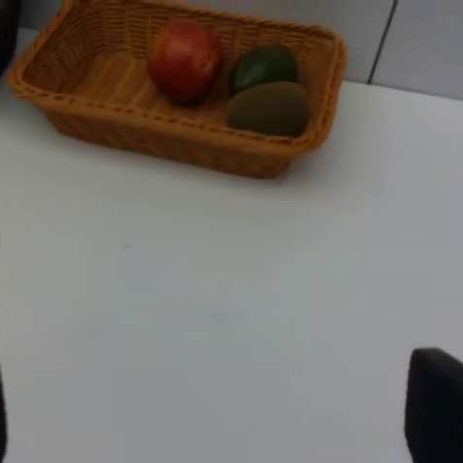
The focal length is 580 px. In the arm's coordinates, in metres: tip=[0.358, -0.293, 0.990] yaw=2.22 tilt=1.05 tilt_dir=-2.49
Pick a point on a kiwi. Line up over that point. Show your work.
Kiwi: at (274, 108)
Spot straight below the gripper: below the picture
Gap right in the picture ~ 0.075 m
Gap up in the picture ~ 0.361 m
Picture right, in the arm's axes = (cos(yaw), sin(yaw)) = (cos(2.22), sin(2.22)) = (-0.605, 0.797)
Picture up, in the arm's axes = (-sin(yaw), cos(yaw)) = (-0.797, -0.605)
Move = gap right * picture right + gap up * picture up = 0.075 * (-0.605, 0.797) + 0.361 * (-0.797, -0.605) = (-0.333, -0.159) m
Goal = tip + move = (0.358, -0.293) + (-0.333, -0.159) = (0.025, -0.452) m
Length of the move = sqrt((-0.333)**2 + (-0.159)**2) = 0.369 m
Lined up already (within 0.02 m)? 0.369 >= 0.02, so no
